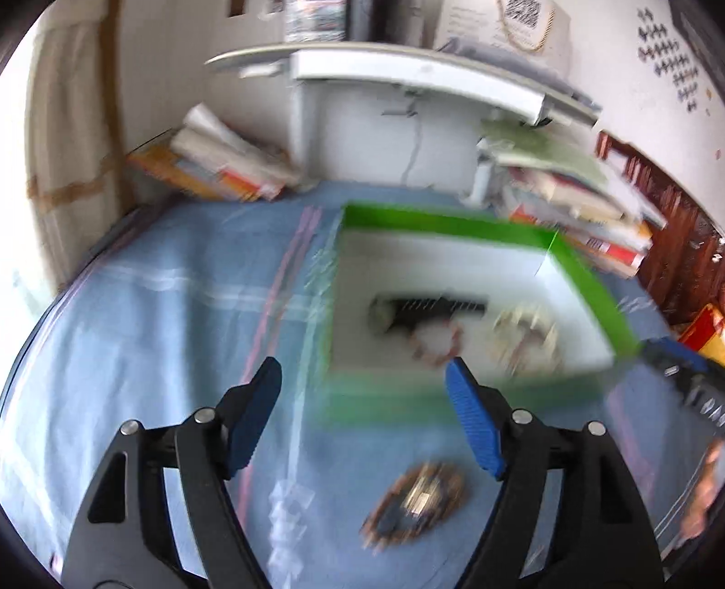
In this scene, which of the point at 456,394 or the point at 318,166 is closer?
the point at 456,394

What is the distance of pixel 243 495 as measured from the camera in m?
0.14

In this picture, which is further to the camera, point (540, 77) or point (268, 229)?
point (268, 229)

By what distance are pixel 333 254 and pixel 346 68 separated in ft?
0.56

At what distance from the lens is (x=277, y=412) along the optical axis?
0.614 ft

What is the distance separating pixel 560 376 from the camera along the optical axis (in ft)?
0.45

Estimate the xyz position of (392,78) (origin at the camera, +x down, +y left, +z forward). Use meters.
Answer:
(-0.190, -0.026, 0.194)

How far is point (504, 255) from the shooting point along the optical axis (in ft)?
1.03

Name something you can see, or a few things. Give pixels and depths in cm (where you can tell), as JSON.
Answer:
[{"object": "blurred brown-and-gold bracelet", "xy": [415, 502]}, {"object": "blue cloth", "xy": [134, 345], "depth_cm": 20.7}]

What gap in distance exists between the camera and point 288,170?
0.43 metres

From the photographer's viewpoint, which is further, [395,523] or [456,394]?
[395,523]

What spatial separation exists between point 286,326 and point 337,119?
0.42 m

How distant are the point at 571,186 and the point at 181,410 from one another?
1.598 feet

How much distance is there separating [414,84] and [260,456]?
0.32 meters

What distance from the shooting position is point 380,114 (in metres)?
0.45

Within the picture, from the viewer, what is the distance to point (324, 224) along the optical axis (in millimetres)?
378

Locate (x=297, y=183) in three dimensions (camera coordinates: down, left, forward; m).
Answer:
(-0.182, 0.107, 0.426)

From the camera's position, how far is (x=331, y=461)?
16.5 cm
